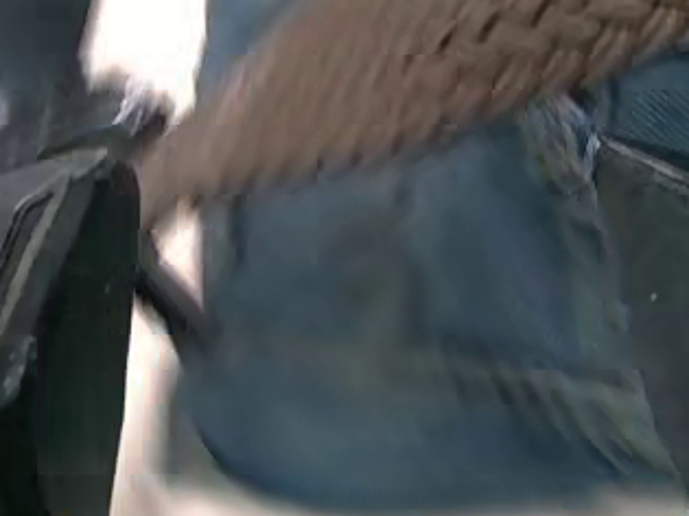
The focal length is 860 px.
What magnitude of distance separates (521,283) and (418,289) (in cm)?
3.9

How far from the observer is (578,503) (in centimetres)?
18.9

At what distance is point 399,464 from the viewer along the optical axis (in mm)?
239

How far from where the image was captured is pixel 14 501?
0.202 feet

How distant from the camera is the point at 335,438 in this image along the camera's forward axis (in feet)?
0.86

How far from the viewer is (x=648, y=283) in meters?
0.09

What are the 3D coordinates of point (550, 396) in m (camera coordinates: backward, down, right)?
(-0.197, 0.030, 0.046)

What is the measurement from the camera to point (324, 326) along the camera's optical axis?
0.27 metres

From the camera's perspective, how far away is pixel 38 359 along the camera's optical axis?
0.204 feet

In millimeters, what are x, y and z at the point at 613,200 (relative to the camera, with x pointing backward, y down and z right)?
(-98, -7, 31)

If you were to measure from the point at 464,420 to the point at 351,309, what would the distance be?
2.35 inches

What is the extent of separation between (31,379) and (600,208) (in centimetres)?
6.8

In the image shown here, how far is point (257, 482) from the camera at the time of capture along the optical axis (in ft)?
0.96

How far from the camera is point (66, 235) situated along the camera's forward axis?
71 millimetres

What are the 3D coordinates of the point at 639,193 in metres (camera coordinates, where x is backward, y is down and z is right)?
(-0.090, -0.007, 0.031)
